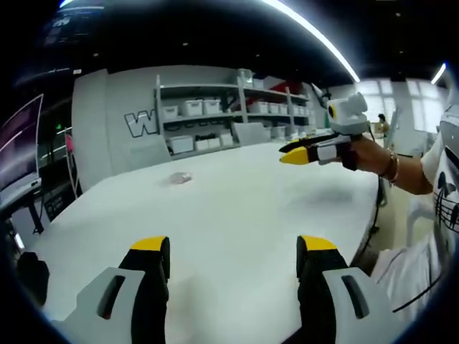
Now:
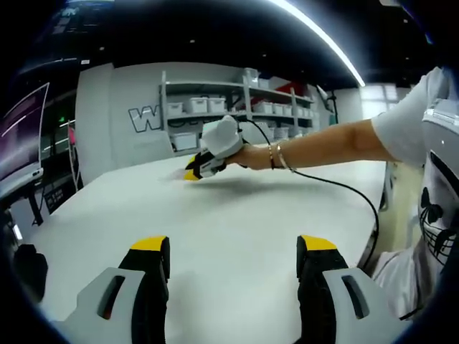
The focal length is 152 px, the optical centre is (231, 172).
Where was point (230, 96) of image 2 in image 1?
[225, 97]
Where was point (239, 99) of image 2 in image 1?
[234, 100]
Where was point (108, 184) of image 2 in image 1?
[106, 191]
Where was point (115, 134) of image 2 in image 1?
[112, 140]
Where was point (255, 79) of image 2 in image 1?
[249, 80]
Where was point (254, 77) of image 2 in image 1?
[249, 78]
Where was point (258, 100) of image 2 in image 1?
[253, 100]
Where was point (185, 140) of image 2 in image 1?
[181, 144]
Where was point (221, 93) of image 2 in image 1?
[216, 95]
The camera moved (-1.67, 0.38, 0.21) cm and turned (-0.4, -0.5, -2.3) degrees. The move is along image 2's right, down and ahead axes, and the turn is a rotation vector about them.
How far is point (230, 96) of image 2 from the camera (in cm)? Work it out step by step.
Same point in image 1: (225, 97)
Lens distortion: too large to triangulate
Depth by eye ≈ 311.7 cm
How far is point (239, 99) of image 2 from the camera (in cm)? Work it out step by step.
Same point in image 1: (234, 100)
Lens distortion: too large to triangulate
Depth by eye ≈ 321.4 cm
